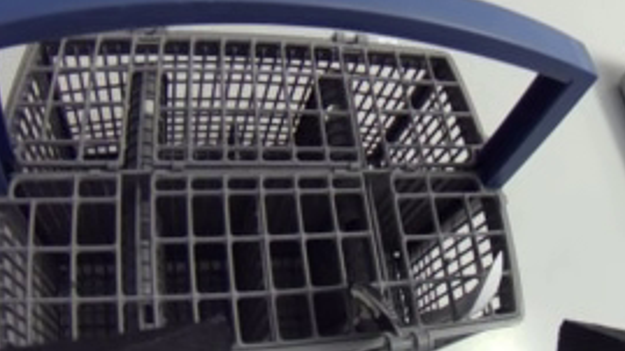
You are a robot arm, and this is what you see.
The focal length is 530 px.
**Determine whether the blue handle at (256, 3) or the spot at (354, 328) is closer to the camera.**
The blue handle at (256, 3)

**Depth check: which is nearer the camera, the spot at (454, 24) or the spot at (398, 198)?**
The spot at (454, 24)

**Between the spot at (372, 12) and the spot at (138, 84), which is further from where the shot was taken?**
The spot at (138, 84)

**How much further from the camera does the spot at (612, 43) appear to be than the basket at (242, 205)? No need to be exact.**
331 mm

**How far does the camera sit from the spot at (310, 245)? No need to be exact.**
215 mm

